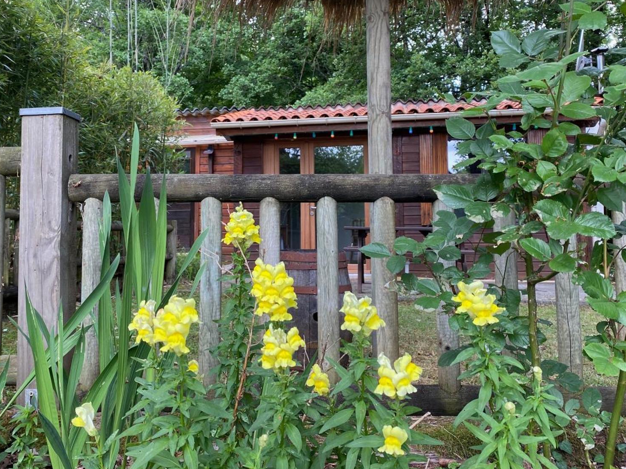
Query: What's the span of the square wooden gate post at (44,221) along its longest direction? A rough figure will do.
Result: 1.0 m
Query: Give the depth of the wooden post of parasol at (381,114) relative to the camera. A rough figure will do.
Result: 2.7 m
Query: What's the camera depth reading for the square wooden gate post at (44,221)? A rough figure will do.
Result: 1.9 m
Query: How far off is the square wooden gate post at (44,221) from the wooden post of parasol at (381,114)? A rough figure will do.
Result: 1.5 m
